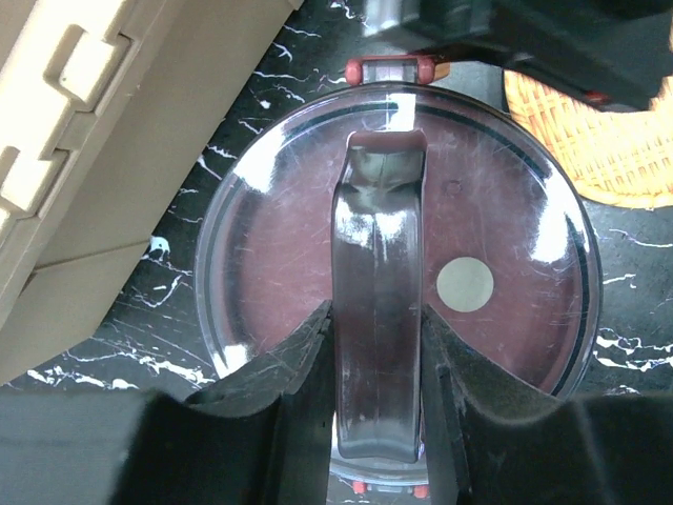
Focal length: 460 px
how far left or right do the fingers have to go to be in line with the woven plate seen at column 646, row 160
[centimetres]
right by 17.4 cm

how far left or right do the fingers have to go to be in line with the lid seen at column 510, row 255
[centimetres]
right by 4.7 cm

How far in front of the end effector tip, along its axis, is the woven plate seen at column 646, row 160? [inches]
6.1 in

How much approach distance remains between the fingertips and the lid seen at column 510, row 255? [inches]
0.8 in

